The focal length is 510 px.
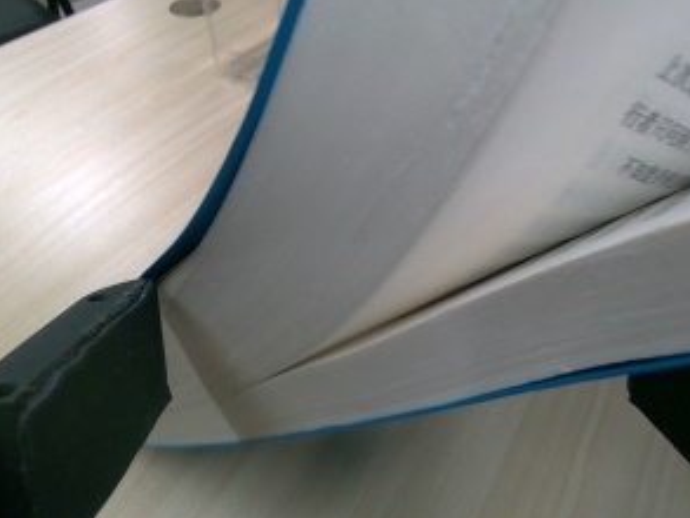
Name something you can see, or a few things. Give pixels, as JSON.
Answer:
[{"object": "book", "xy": [505, 217]}]

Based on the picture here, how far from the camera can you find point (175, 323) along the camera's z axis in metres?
0.12

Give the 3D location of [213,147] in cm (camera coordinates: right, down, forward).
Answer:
(-8.6, -7.3, 33.1)

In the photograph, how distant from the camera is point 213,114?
1.168 feet

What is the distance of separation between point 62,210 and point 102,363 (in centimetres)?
25.8

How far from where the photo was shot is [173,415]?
163 mm

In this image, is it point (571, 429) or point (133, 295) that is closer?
point (133, 295)

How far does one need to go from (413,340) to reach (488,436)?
120mm

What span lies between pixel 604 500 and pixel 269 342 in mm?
146

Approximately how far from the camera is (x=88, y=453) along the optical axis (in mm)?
70

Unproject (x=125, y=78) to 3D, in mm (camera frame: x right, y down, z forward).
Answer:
(-169, -139, 392)

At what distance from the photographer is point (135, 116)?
0.36m

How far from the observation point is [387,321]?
0.11 m

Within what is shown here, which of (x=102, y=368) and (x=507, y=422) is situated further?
(x=507, y=422)

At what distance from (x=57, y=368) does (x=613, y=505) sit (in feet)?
0.64

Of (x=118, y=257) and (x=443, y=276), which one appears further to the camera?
(x=118, y=257)

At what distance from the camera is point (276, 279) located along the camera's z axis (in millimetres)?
109

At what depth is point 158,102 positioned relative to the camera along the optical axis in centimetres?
36.8
